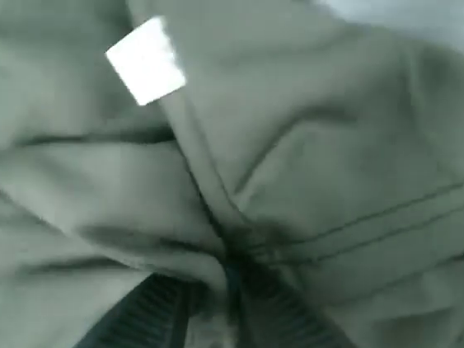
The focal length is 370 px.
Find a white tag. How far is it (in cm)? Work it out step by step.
Position in the image: (146, 82)
Endpoints: (123, 81), (172, 48)
Span in pixels = √((172 − 123)² + (81 − 48)²) = 59 px
True span ≈ 2.2 cm
Distance = focal length × true span ÷ span in pixels = 370 × 2.2 ÷ 59 = 13.8 cm
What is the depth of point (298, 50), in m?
0.129
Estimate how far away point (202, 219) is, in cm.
14.3
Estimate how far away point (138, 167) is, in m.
0.138
